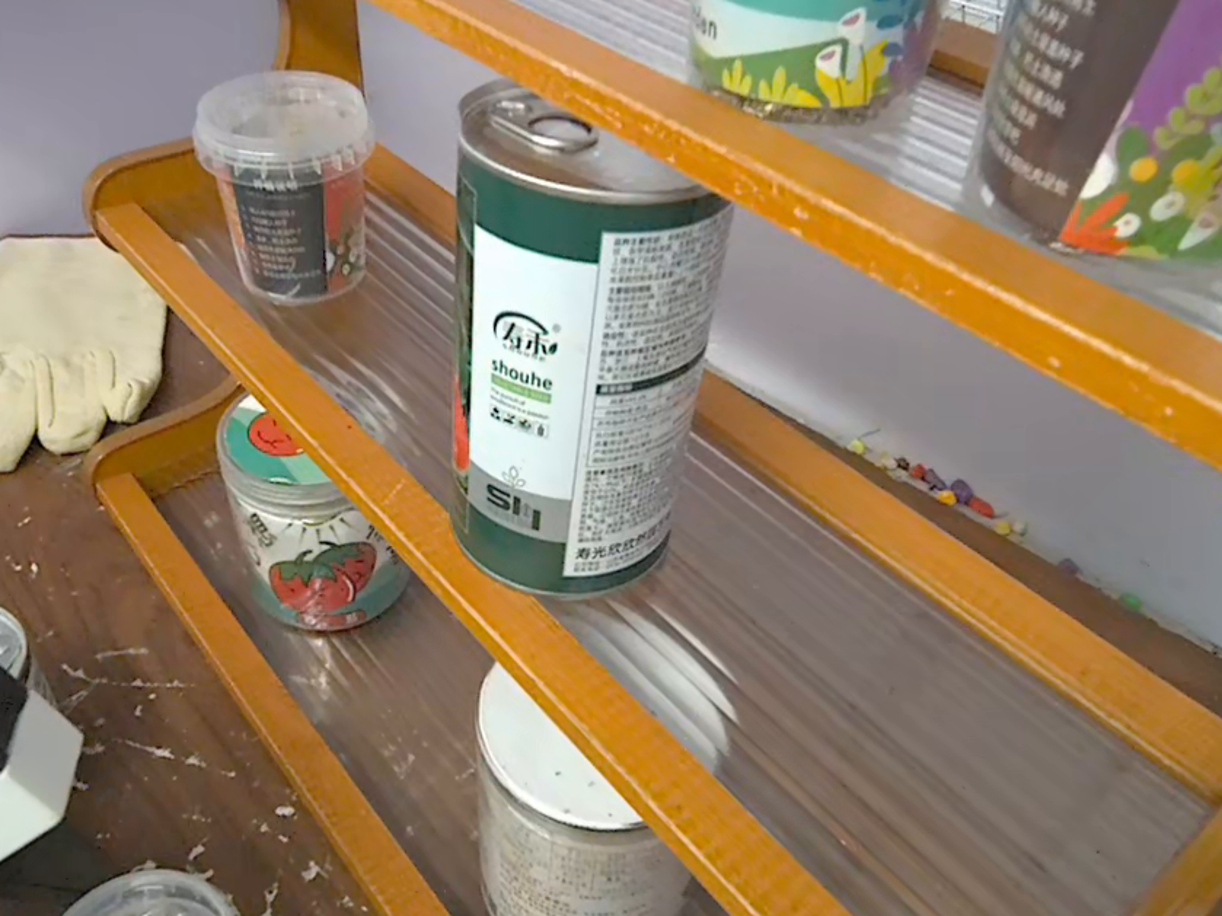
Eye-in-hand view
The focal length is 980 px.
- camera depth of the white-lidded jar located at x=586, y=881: 0.32m
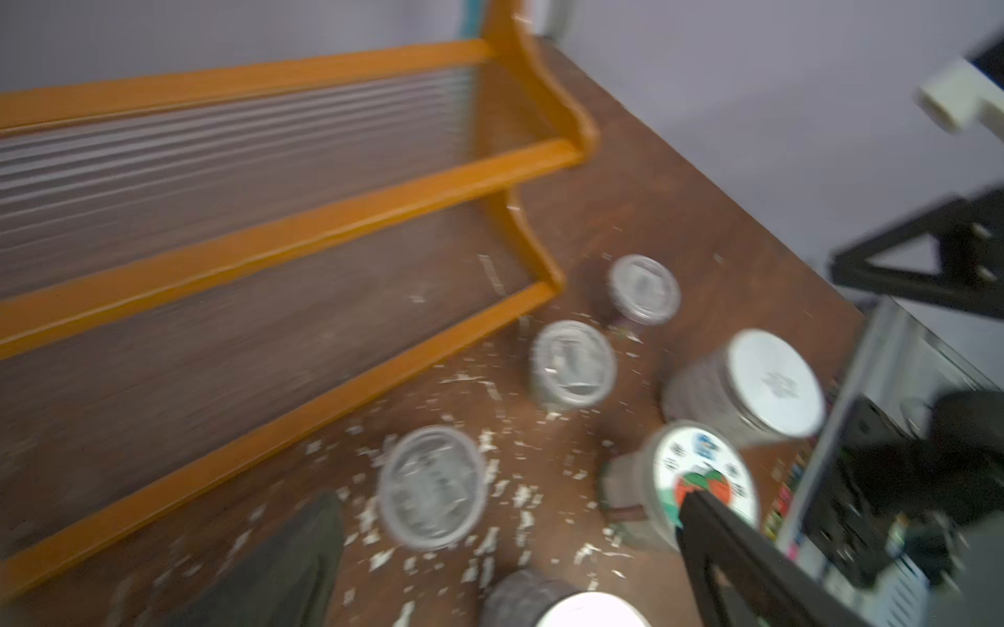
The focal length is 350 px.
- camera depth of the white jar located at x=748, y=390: 0.28m
